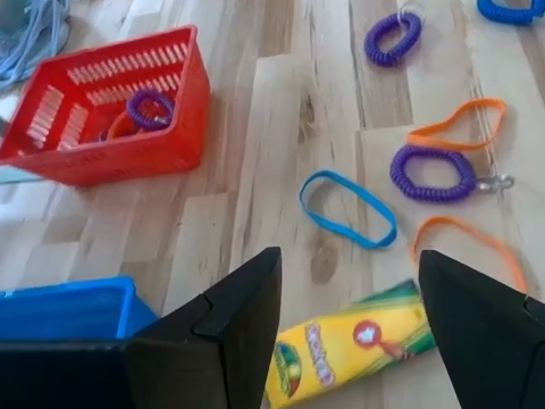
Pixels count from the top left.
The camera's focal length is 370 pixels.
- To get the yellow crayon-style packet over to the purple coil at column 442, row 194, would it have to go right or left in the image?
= right
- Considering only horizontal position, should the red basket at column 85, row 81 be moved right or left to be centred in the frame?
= right
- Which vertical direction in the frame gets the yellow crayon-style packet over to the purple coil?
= up
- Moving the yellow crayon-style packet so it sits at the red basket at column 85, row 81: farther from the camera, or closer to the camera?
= farther
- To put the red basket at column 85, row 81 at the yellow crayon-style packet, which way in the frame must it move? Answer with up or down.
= down
